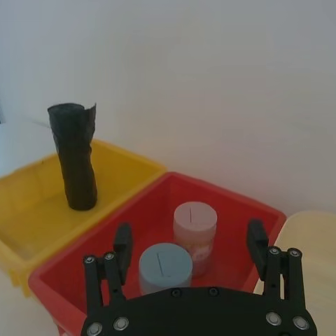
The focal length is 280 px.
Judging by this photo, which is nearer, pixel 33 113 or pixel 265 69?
pixel 265 69

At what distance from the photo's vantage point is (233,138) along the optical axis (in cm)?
43.1

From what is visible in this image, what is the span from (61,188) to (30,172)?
66mm

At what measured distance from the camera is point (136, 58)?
47.4 cm

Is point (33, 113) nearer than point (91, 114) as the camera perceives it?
No

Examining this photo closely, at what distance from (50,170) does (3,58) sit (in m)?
0.44

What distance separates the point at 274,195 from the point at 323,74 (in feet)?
0.62

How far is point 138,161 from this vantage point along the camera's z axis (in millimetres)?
447

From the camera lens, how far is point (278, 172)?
1.352ft

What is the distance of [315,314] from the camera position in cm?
30.3

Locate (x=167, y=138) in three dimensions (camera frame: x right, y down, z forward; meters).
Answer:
(0.000, -0.053, 0.506)

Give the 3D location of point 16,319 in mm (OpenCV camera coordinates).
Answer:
(-158, 158, 290)

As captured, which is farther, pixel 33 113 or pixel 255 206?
pixel 33 113

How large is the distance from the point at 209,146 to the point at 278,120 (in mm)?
120

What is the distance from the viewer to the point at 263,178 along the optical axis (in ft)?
1.41

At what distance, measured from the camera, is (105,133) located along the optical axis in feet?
1.95

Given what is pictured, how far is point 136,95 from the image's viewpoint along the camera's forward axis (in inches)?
19.95
